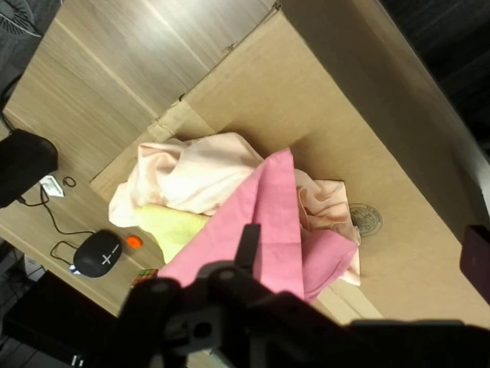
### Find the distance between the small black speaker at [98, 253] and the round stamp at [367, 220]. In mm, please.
789

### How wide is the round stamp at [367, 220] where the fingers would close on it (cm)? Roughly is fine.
3

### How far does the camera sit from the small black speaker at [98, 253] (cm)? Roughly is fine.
95

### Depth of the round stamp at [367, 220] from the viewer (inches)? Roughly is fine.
17

